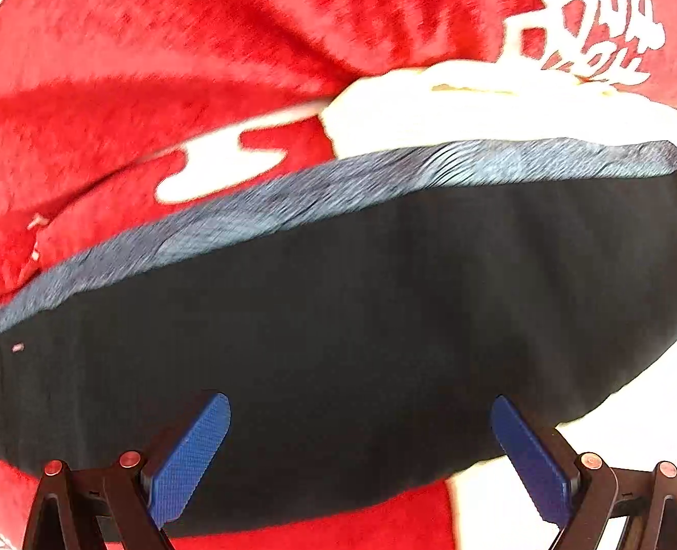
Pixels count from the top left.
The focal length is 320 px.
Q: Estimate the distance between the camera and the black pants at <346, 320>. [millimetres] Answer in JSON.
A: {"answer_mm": 164}
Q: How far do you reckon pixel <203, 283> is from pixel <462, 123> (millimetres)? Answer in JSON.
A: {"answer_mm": 203}
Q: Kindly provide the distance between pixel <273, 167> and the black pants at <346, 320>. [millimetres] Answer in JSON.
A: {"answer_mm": 132}
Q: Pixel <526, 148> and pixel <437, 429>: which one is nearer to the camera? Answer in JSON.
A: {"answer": "pixel <437, 429>"}
